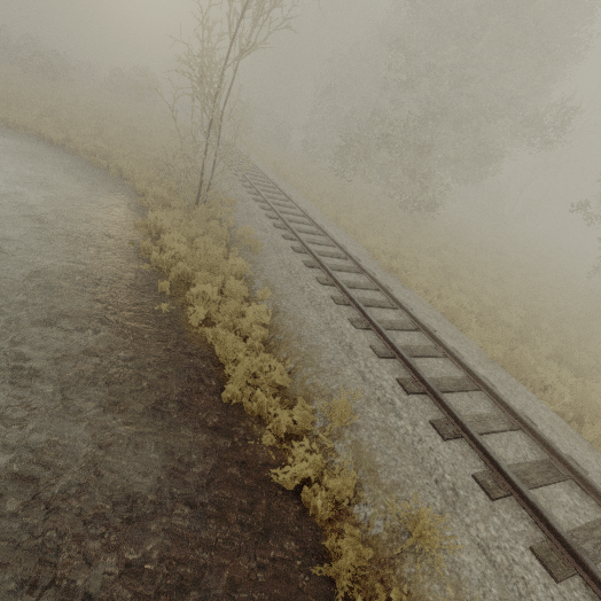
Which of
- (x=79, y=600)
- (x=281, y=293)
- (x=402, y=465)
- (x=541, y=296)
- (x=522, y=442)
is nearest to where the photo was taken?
(x=79, y=600)

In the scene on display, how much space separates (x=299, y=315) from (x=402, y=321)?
2718mm

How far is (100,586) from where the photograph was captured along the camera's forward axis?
151 inches

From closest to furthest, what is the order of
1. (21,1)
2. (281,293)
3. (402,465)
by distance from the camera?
1. (402,465)
2. (281,293)
3. (21,1)

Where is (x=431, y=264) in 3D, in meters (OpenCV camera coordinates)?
(5.83, -1.65, 16.26)

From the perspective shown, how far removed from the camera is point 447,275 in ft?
50.6

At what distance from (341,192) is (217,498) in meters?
23.1

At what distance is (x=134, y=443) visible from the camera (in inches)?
204

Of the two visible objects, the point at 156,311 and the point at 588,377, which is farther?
the point at 588,377

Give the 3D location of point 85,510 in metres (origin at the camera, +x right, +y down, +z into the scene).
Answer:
(-2.45, 2.38, 4.33)

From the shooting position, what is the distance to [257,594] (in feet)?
13.7

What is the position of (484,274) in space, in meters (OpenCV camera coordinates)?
(8.85, -1.29, 17.66)

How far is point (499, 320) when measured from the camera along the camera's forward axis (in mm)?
12346

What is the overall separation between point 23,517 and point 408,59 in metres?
21.5

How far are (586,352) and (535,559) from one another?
10.5 meters

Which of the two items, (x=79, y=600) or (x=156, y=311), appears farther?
(x=156, y=311)

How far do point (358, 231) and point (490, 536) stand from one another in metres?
13.9

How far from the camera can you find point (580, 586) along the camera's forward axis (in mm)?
4607

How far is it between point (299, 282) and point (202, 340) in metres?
3.31

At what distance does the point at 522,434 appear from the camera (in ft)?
22.5

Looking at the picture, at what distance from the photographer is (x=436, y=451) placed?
5839mm

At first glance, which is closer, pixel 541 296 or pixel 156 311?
pixel 156 311
